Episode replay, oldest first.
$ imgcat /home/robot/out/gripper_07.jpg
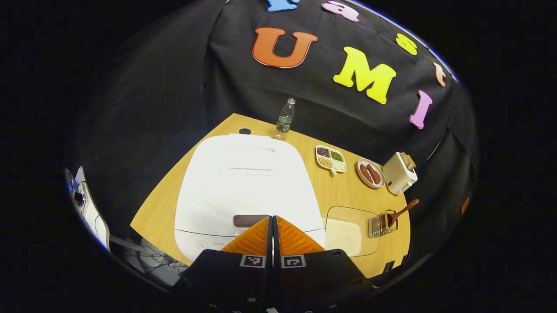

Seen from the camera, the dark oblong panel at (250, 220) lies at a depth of 15.0 cm.
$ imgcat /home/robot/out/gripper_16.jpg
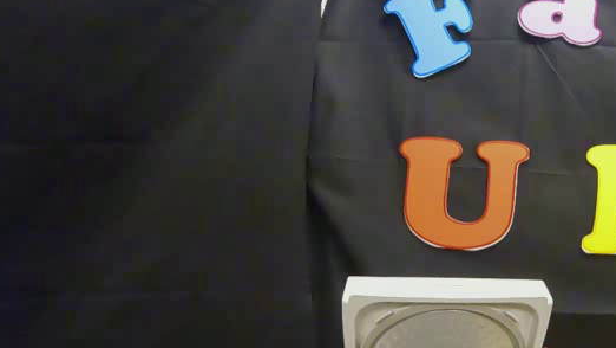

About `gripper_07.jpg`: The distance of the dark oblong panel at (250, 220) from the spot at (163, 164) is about 79.6 cm.
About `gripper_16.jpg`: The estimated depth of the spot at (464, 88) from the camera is 83.1 cm.
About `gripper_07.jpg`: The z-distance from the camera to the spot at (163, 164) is 61.6 cm.
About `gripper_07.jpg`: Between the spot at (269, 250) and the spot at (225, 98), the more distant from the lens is the spot at (225, 98).
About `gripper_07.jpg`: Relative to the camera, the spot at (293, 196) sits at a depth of 18.9 cm.
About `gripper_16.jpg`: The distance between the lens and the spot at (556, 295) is 65.7 cm.
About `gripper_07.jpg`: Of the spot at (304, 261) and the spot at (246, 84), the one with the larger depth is the spot at (246, 84).
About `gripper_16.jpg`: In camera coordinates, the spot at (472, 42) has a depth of 82.5 cm.
